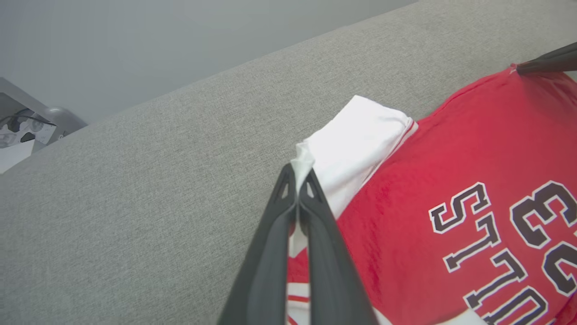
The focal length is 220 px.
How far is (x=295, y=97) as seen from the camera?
26.7 centimetres

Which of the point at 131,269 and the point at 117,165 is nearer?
the point at 131,269

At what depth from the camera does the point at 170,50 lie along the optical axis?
0.45m

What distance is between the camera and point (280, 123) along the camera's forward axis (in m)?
0.25

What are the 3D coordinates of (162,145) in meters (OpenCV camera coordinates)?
(-0.142, -0.011, 0.247)

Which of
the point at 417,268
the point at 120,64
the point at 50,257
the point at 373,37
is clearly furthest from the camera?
the point at 120,64

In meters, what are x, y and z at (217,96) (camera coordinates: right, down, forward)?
(-0.090, -0.075, 0.281)

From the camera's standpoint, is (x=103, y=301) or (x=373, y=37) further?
(x=373, y=37)

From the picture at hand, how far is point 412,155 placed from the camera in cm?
22.1

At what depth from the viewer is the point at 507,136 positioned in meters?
0.23

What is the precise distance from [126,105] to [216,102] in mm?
382

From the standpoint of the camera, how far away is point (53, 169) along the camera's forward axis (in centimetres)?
24.9

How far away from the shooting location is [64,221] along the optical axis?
21.4 centimetres

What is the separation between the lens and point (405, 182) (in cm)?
20.9

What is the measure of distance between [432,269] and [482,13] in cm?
41.8

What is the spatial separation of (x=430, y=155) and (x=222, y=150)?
215 mm

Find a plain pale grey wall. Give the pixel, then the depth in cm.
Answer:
[180, 40], 44.4 cm

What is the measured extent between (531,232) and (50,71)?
73.3 centimetres
